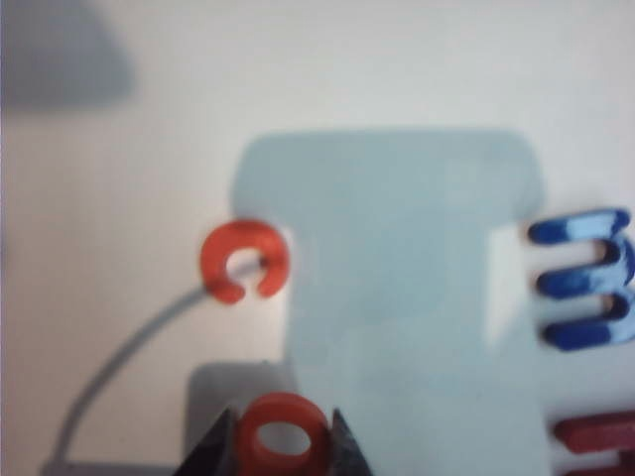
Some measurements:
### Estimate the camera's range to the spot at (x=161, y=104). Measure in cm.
12.7 cm

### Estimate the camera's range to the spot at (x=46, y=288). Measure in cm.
13.0 cm

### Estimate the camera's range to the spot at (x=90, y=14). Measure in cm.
12.8 cm

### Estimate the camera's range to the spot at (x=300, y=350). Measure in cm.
12.4 cm

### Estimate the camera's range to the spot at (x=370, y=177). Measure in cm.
12.2 cm

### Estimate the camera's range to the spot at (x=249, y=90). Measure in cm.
12.5 cm

